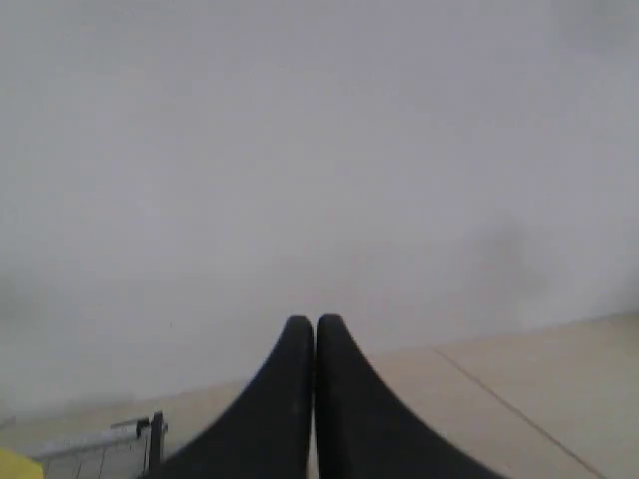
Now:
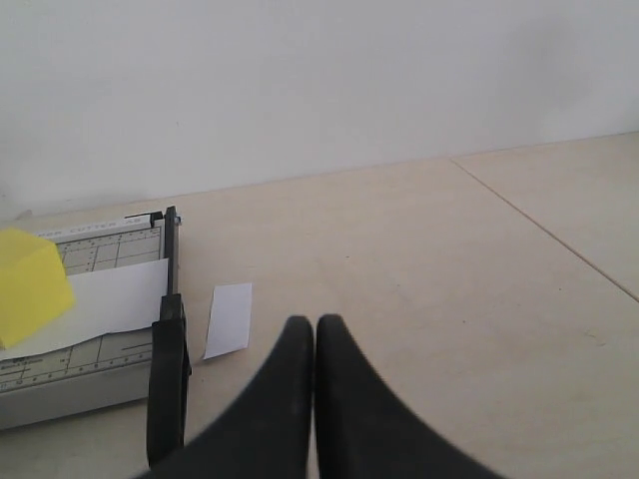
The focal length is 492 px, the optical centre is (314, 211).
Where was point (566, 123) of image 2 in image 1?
[540, 310]
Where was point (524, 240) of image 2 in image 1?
[515, 438]
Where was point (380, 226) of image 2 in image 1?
hidden
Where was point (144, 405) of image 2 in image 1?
out of view
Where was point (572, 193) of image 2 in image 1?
[556, 383]
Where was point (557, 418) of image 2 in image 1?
out of view
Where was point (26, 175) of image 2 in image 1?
[18, 382]
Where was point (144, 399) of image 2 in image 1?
out of view
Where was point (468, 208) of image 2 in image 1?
[457, 402]
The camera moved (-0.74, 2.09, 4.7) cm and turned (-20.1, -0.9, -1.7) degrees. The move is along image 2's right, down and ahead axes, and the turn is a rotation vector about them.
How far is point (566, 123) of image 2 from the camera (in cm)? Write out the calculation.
In image 1: (540, 310)
Lens distortion: small
With the camera's turn undone = (540, 310) rotated by (20.1, 0.9, 1.7) degrees = (547, 142)
Shift in x = 547 - 566 = -19 px
Pixels from centre = 547 - 314 = 233 px
Depth = (focal length * move right - pixels from centre * move ahead) / shift = (492 * (-0.74) - 233 * 4.7) / (-19) = (-364.08 - 1095.1) / (-19) = -1459.18 / (-19) = 76.8 cm
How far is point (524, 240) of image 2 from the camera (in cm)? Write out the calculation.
In image 1: (515, 438)
Lens distortion: small
With the camera's turn undone = (515, 438) rotated by (20.1, 0.9, 1.7) degrees = (501, 257)
Shift in x = 501 - 524 = -23 px
Pixels from centre = 501 - 314 = 187 px
Depth = (focal length * move right - pixels from centre * move ahead) / shift = (492 * (-0.74) - 187 * 4.7) / (-23) = (-364.08 - 878.9) / (-23) = -1242.98 / (-23) = 54.0 cm
